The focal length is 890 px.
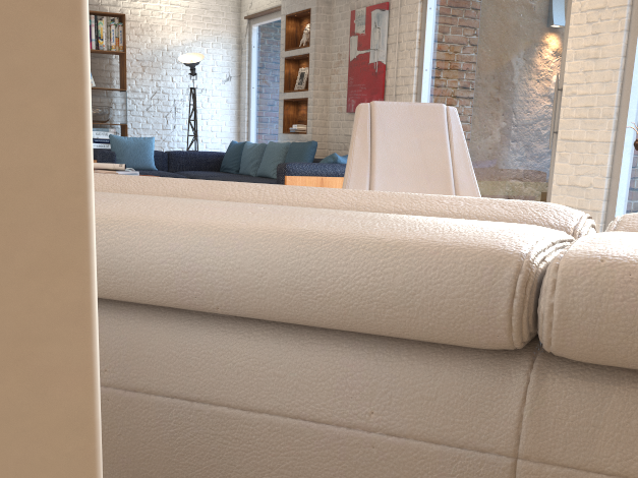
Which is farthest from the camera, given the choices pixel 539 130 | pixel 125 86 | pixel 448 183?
pixel 125 86

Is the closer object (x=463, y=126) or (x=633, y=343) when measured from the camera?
(x=633, y=343)

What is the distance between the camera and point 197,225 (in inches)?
34.1

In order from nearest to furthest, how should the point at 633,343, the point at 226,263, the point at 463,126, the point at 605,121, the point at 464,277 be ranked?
the point at 633,343 → the point at 464,277 → the point at 226,263 → the point at 605,121 → the point at 463,126

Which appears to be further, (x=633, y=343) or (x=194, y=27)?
(x=194, y=27)

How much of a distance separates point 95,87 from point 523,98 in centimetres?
595

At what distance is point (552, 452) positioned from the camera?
73 cm

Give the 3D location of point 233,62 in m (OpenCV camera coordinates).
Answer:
(-1.11, -2.25, 12.17)

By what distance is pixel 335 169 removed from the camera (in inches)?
305

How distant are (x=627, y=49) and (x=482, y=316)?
556 centimetres

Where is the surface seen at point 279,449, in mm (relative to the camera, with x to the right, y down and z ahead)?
(-39, 202, 838)

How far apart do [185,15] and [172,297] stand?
1142 centimetres

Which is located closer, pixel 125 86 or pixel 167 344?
pixel 167 344

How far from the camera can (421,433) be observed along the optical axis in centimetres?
78

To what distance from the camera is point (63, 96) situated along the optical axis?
42cm

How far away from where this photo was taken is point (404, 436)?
2.57ft

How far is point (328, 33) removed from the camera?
9.67 metres

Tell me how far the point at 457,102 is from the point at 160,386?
7.04 m

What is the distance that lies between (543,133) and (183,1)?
21.4ft

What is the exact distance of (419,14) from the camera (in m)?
8.10

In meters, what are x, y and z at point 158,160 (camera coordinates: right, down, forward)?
(-1.90, -0.90, 10.83)

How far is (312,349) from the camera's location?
2.74 ft

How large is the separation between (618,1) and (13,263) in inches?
237
